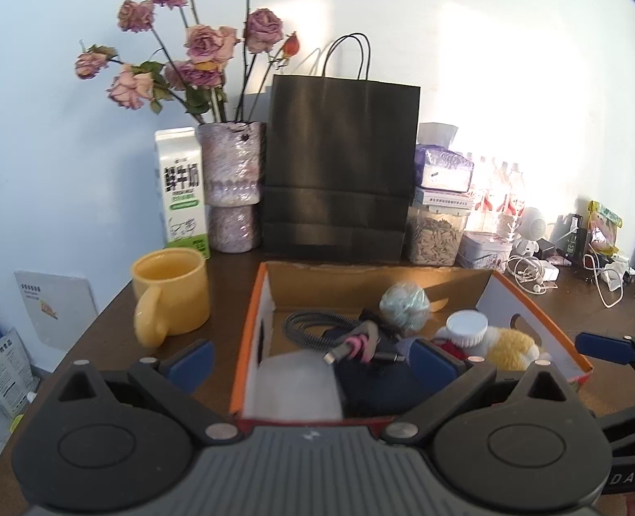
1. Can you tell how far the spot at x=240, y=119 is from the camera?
Estimated at 0.468 metres.
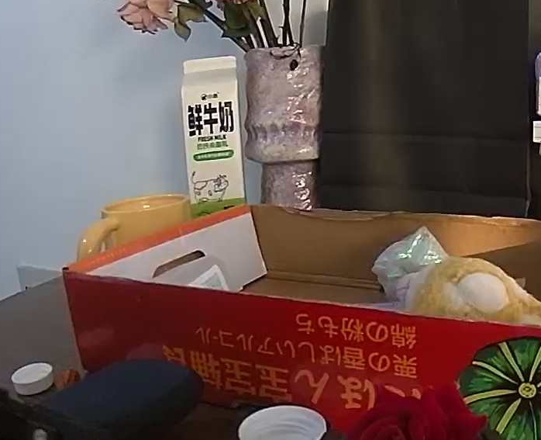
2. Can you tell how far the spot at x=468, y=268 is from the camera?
Estimated at 0.269 metres.
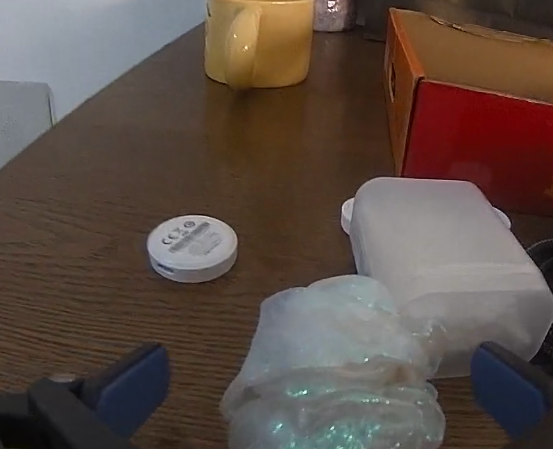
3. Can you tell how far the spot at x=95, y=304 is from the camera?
Estimated at 0.209 metres.
